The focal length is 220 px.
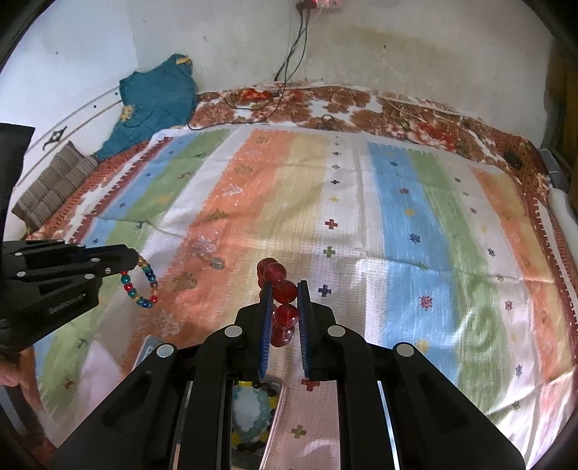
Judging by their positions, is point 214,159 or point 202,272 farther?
point 214,159

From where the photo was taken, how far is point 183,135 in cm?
61.5

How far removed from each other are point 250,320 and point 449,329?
272mm

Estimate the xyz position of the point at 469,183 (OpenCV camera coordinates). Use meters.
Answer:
(0.465, -0.137, 0.420)

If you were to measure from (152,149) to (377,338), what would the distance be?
758 millimetres

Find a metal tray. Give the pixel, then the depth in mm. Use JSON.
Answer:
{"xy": [275, 412], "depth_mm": 168}

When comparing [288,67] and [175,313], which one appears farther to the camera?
[288,67]

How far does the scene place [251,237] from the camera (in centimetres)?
32.5

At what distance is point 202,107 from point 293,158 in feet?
1.780

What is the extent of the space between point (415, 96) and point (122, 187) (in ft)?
3.401

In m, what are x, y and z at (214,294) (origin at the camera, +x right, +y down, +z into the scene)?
(-0.096, 0.074, 0.269)

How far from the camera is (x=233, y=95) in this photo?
0.752m

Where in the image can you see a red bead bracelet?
(280, 289)

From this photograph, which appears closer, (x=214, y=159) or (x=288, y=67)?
(x=214, y=159)

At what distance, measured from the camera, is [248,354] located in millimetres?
67

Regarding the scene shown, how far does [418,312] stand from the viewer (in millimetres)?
233

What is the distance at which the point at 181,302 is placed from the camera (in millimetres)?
257

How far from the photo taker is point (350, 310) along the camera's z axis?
0.244 metres

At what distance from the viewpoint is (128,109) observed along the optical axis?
25.83 inches
